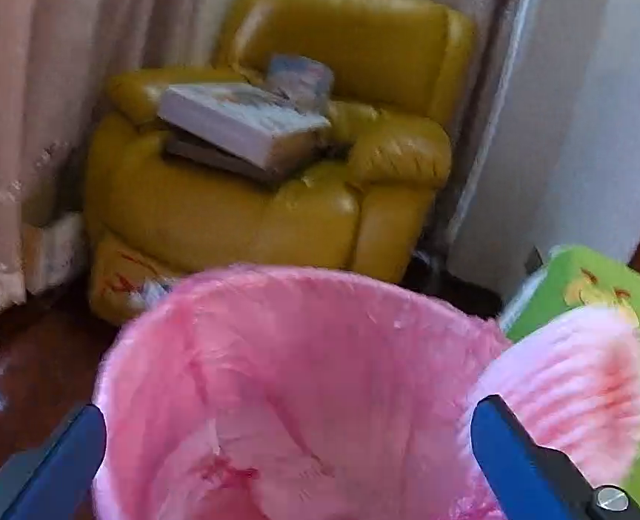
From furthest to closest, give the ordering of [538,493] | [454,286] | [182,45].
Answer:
[454,286] > [182,45] > [538,493]

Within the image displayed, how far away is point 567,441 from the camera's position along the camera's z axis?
0.480 ft

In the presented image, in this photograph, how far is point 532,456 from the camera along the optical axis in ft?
0.27

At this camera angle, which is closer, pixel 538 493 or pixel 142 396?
pixel 538 493

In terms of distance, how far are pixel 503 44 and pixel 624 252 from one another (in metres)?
1.03

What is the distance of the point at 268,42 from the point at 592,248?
119.2 centimetres

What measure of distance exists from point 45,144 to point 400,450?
113.9 centimetres

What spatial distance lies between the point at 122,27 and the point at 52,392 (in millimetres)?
1026

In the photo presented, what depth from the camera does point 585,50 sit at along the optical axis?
1240mm

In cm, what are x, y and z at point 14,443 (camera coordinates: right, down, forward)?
(-66.7, 39.9, 78.0)

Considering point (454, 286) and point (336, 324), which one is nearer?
point (336, 324)

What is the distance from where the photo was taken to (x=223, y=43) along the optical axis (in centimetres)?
151.7

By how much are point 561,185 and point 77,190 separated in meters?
1.51

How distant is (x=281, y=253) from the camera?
961 mm

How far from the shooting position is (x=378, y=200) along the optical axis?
0.97m

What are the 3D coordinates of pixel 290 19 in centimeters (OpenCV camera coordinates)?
(-8.8, -81.5, 139.5)

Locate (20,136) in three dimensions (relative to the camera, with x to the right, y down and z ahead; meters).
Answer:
(-0.681, -0.293, 0.860)

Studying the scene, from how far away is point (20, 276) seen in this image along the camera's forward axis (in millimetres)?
993

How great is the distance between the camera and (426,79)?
137.7 centimetres

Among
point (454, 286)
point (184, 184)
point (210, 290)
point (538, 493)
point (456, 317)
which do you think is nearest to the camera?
point (538, 493)

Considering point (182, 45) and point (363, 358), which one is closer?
point (363, 358)

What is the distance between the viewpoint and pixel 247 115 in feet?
3.16

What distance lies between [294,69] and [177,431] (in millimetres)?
1200
